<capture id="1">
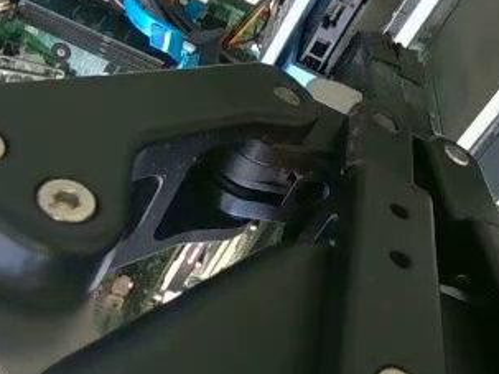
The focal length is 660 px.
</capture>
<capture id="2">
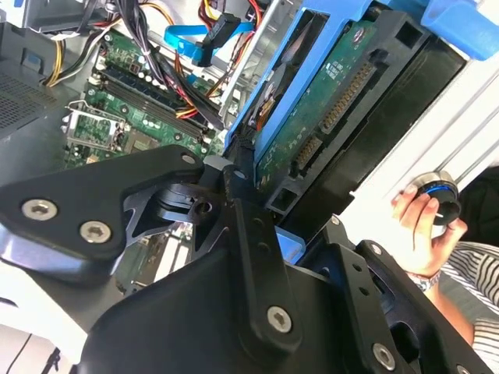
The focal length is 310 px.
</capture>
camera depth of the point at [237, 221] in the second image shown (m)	0.09
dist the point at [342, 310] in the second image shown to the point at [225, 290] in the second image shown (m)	0.03
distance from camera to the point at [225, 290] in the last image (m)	0.07
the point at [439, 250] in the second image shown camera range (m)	0.46
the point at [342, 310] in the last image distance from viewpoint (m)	0.08
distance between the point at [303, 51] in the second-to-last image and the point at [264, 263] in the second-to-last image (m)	0.17
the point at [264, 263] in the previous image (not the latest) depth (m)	0.08
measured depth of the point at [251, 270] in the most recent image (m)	0.07
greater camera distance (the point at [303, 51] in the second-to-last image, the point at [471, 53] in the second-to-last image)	point at [471, 53] in the second-to-last image
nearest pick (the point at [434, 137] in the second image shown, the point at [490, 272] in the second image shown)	point at [434, 137] in the second image shown
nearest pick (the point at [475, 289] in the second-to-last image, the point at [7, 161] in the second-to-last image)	point at [7, 161] in the second-to-last image
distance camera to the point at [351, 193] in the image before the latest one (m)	0.09
